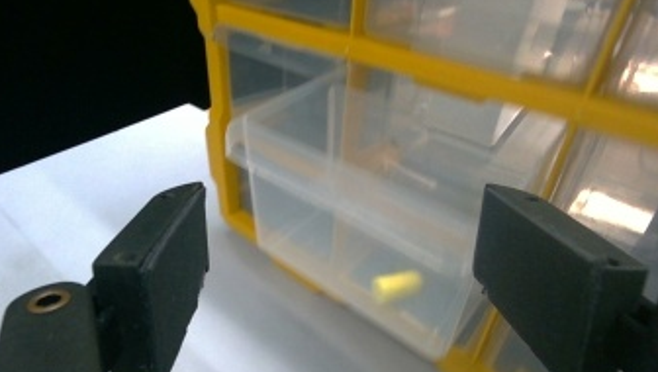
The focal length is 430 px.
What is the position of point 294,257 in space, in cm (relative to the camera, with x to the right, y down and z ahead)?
(-1.8, 3.7, 22.0)

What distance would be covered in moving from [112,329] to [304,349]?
10.90 inches

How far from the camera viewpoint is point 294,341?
32.7 cm

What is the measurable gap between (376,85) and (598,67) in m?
0.108

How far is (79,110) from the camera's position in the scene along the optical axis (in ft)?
2.960

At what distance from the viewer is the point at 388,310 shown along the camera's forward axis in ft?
0.635

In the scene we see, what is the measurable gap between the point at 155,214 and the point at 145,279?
1.9cm

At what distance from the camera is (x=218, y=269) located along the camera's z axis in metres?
0.383

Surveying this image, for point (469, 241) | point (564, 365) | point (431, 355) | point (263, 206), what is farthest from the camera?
point (263, 206)

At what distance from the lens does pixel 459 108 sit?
0.728 feet

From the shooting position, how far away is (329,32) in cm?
24.8

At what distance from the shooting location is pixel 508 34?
0.197 metres

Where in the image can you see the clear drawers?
(574, 16)

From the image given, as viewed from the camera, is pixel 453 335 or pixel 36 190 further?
pixel 36 190

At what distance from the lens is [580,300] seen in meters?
0.073

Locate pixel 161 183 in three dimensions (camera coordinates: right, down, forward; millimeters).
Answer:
(-196, -3, 485)

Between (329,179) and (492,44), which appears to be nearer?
(329,179)

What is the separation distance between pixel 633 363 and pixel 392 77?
194mm
